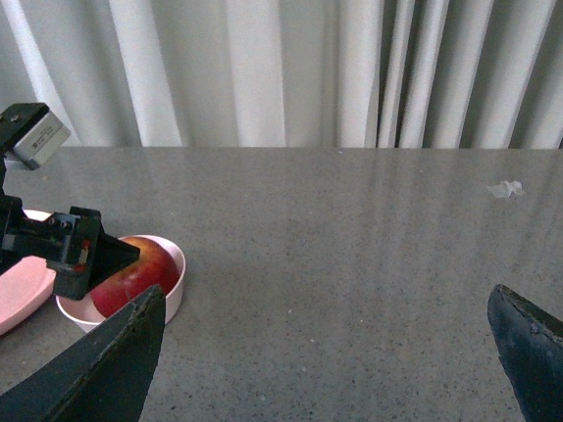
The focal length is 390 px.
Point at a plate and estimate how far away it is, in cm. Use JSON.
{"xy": [12, 297], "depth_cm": 40.6}
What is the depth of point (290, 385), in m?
0.326
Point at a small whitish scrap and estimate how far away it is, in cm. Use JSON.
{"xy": [502, 191], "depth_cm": 58.9}
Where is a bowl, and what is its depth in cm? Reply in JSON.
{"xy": [81, 311], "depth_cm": 37.0}
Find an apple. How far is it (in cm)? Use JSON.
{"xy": [155, 267], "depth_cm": 36.1}
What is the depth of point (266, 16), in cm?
57.9
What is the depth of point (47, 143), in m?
0.255
